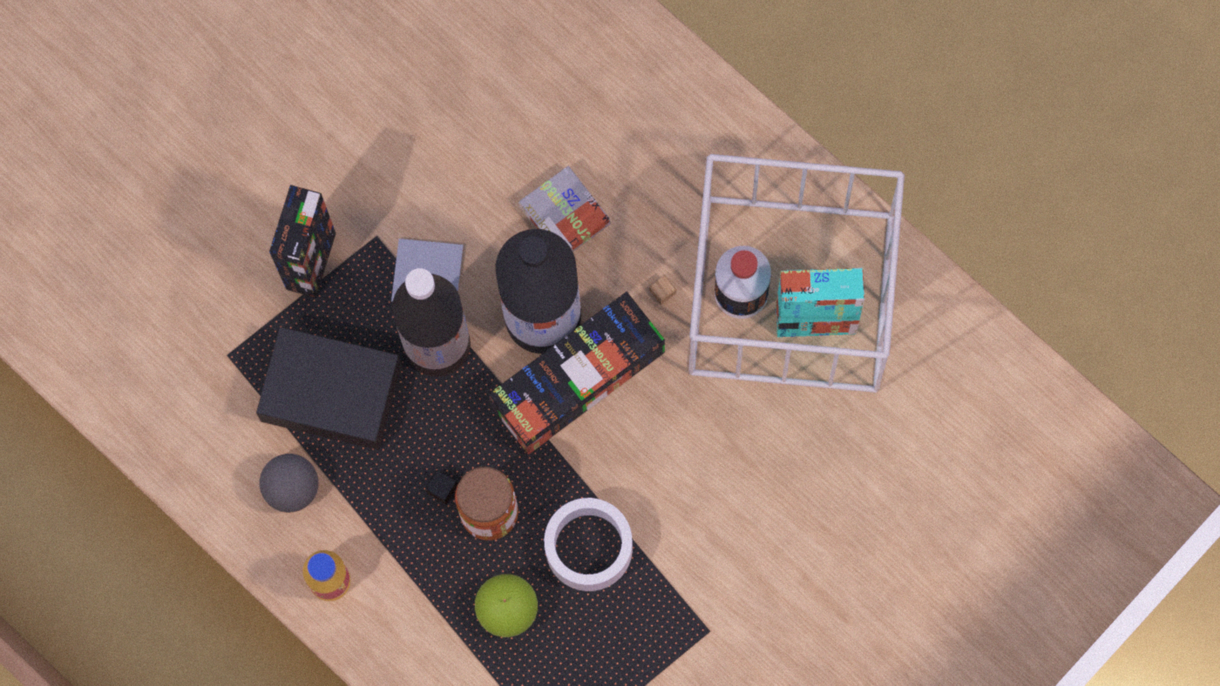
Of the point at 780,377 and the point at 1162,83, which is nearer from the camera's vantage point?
the point at 780,377

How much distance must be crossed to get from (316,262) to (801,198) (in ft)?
1.82

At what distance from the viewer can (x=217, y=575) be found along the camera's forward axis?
179.57 inches

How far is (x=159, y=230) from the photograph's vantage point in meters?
4.04

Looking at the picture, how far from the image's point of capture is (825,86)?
15.405 feet

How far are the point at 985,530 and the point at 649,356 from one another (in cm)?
42.7

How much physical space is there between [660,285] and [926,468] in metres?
0.37

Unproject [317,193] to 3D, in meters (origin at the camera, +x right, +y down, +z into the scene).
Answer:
(-0.323, -0.165, 3.854)

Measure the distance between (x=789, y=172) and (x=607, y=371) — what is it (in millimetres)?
335

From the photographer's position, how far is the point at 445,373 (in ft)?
13.07

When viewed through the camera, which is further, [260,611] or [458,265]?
[260,611]

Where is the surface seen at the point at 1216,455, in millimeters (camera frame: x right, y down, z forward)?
(795, 148, 4576)

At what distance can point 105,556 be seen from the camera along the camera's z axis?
456.9cm

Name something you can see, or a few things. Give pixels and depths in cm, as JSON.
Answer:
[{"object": "box", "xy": [819, 302], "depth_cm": 383.5}, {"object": "cube", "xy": [441, 487], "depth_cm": 393.6}]

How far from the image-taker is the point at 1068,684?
3377 mm

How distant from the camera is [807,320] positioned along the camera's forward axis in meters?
3.92

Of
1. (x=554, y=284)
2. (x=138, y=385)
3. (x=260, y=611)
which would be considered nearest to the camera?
(x=554, y=284)

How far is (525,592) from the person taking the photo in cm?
387.8
